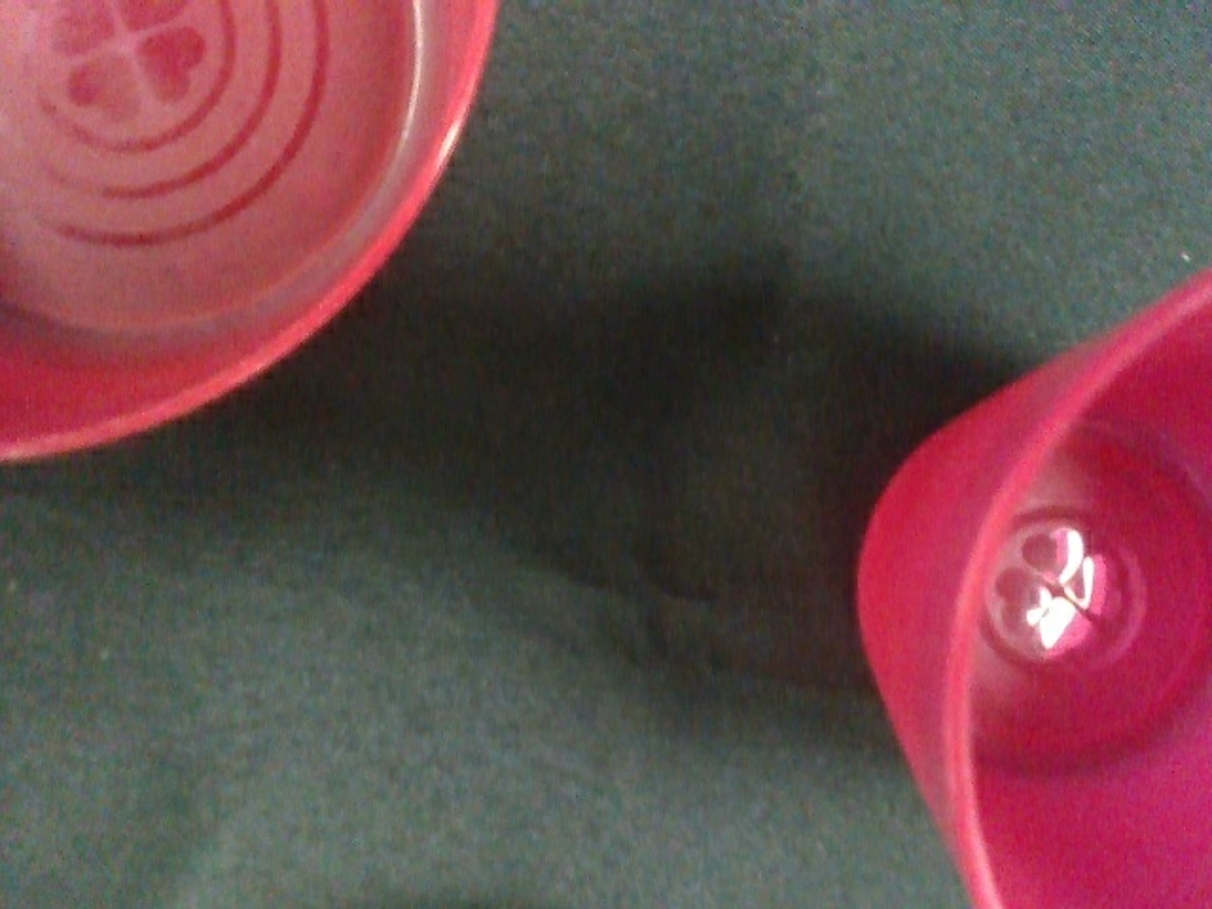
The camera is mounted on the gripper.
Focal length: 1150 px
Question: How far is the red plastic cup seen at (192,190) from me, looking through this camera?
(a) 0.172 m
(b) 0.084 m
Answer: a

